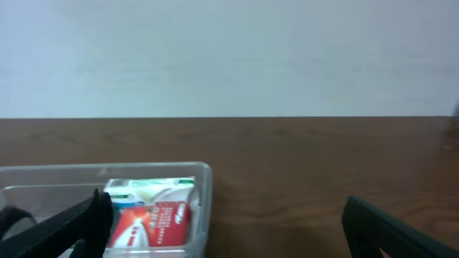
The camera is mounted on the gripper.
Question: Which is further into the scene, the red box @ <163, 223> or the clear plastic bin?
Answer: clear plastic bin

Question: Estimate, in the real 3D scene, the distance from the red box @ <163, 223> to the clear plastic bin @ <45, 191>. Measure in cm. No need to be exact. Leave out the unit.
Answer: 22

